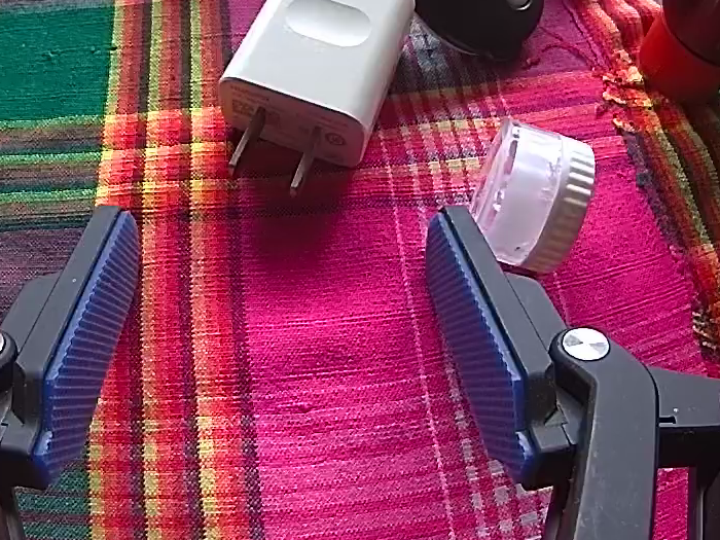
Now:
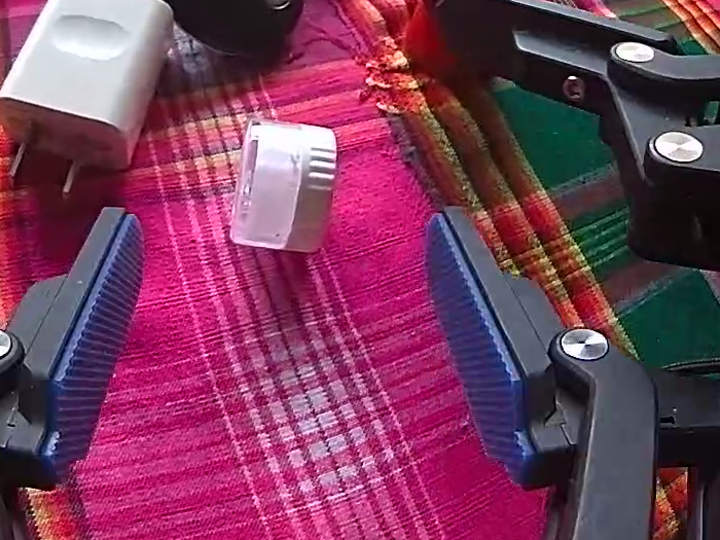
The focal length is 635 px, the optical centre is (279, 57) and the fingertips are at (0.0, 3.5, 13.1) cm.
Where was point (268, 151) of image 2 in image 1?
[527, 156]
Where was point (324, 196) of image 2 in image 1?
[579, 212]
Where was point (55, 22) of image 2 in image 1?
[289, 1]
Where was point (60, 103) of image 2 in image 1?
[295, 89]
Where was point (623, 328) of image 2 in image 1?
out of view
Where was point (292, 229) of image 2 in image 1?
[536, 245]
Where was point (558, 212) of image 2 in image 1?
out of view
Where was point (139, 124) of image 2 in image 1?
[373, 120]
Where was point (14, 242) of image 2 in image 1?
[226, 235]
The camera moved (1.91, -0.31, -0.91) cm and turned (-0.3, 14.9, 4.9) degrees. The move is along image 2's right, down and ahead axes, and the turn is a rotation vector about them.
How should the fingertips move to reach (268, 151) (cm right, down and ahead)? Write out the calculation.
Match in image 1: (527, 156)
Lens distortion: too large to triangulate
Estimated depth ≈ 12.5 cm
Right of the camera = (x − centre x) × depth ÷ focal length = (268 − 279) × 12.5 ÷ 635 = -0.2 cm
Down from the camera = (y − centre y) × depth ÷ focal length = (151 − 57) × 12.5 ÷ 635 = 1.9 cm
From the fingertips = (right, down, depth) − fingertips = (-0.2, 1.9, 12.5) − (0.0, 3.5, 13.1) = (-0.2, -1.6, -0.6) cm
Would closing now pinch that exact spot? maybe
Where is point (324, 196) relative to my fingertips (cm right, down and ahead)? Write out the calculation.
Match in image 1: (579, 212)
Lens distortion: too large to triangulate
Estimated depth ≈ 12.3 cm
Right of the camera = (x − centre x) × depth ÷ focal length = (324 − 279) × 12.3 ÷ 635 = 0.9 cm
Down from the camera = (y − centre y) × depth ÷ focal length = (196 − 57) × 12.3 ÷ 635 = 2.7 cm
From the fingertips = (right, down, depth) − fingertips = (0.9, 2.7, 12.3) − (0.0, 3.5, 13.1) = (0.9, -0.8, -0.8) cm
Would closing now pinch that exact spot? yes
